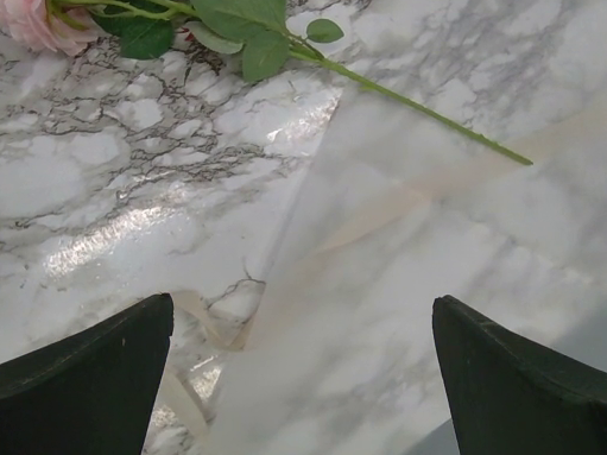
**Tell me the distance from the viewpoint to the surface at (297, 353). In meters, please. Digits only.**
0.384

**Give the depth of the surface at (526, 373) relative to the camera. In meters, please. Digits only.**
0.082

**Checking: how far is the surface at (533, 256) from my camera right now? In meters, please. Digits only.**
0.441

